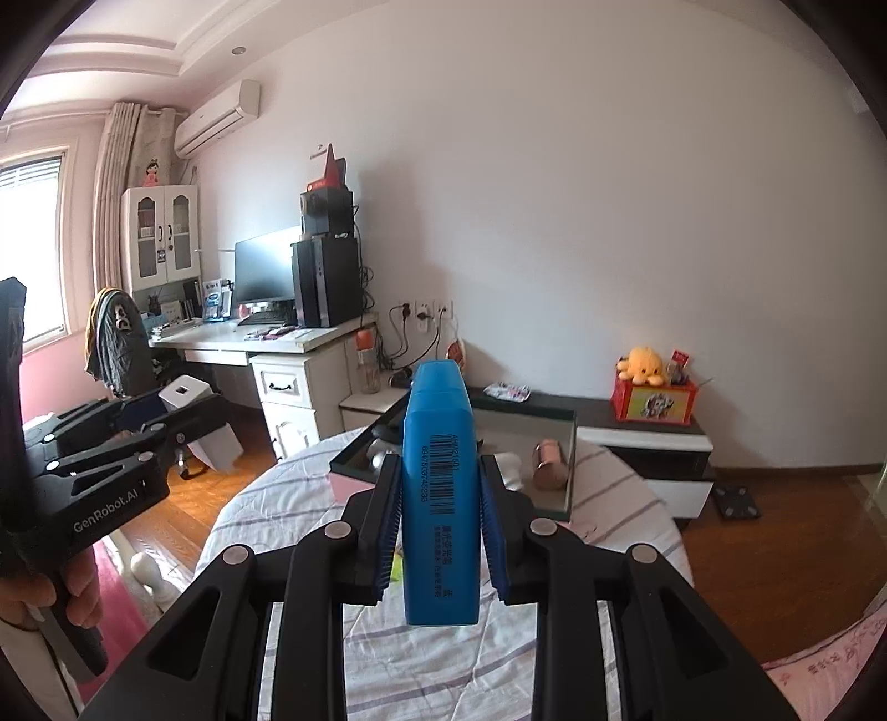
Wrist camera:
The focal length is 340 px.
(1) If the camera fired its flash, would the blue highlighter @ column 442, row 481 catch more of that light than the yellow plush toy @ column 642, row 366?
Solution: yes
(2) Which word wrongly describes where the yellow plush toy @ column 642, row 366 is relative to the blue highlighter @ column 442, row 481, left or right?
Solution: left
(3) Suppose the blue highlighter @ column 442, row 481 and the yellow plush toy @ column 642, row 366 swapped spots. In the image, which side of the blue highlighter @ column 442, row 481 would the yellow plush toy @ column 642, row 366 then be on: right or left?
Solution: left
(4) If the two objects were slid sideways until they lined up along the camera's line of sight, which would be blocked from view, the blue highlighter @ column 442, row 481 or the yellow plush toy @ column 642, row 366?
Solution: the yellow plush toy
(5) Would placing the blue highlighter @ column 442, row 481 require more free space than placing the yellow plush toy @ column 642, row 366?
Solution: no
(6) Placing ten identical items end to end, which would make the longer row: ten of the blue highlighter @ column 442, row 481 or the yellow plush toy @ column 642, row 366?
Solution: the yellow plush toy
